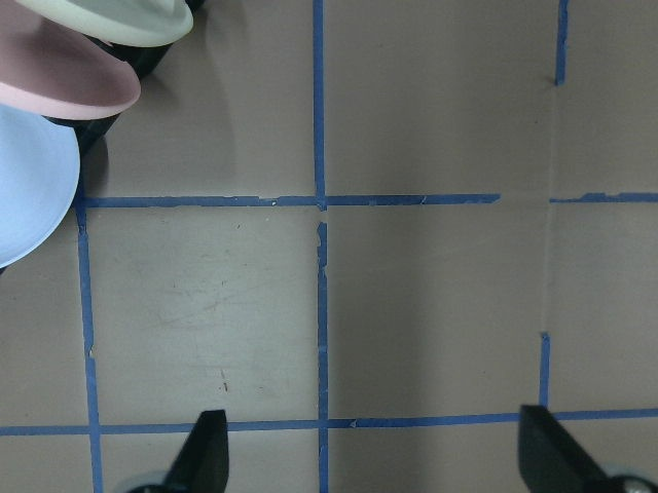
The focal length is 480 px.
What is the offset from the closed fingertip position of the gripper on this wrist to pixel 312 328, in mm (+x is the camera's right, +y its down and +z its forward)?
(-33, 27, 342)

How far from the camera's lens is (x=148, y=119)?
0.470 metres

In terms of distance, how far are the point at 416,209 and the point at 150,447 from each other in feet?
1.244

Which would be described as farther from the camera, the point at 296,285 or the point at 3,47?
the point at 296,285

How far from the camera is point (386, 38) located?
47.1 centimetres

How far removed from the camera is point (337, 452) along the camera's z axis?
0.519m

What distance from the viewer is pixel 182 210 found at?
48.2 centimetres

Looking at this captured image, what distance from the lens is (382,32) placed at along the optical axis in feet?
1.542

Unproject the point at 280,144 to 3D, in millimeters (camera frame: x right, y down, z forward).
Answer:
(-52, -105, 479)

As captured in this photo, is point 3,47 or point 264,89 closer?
point 3,47

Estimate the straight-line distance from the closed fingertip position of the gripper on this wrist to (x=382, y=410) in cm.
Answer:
37.7

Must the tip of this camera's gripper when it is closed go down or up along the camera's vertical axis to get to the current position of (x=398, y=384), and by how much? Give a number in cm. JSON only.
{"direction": "down", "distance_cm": 8.9}

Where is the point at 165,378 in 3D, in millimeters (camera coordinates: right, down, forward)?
(-175, 137, 501)

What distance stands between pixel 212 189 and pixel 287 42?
0.163 meters

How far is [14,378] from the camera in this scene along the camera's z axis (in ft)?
1.620

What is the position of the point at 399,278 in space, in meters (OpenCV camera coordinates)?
(0.071, 0.032, 0.500)

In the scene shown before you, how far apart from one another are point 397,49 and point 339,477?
454mm

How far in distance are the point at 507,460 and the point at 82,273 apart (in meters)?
0.498

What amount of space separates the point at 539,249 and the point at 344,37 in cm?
29.5

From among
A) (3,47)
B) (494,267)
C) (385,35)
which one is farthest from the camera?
(494,267)

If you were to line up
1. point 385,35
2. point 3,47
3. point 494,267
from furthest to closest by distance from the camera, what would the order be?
point 494,267 → point 385,35 → point 3,47

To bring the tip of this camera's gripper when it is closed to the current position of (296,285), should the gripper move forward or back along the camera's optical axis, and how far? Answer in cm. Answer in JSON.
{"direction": "forward", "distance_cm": 33.6}

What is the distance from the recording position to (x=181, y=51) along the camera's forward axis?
1.522 ft

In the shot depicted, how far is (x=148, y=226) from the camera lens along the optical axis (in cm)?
48.3

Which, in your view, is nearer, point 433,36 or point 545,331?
point 433,36

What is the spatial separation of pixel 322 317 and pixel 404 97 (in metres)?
0.241

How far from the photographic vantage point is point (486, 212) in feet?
1.624
